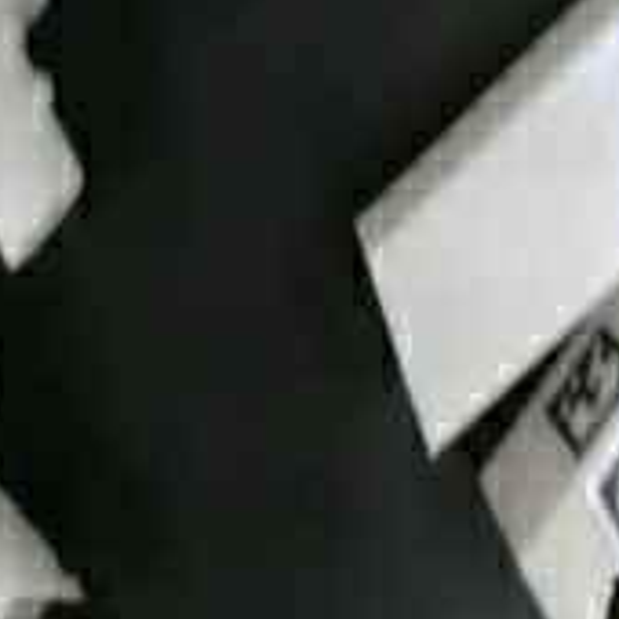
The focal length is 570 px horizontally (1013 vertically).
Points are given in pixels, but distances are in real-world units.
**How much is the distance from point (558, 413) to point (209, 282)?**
3.7 in

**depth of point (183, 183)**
6.0 in

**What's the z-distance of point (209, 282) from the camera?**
6.1 in

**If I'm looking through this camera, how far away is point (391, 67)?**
5.8 in

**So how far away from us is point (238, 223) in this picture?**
6.0 in

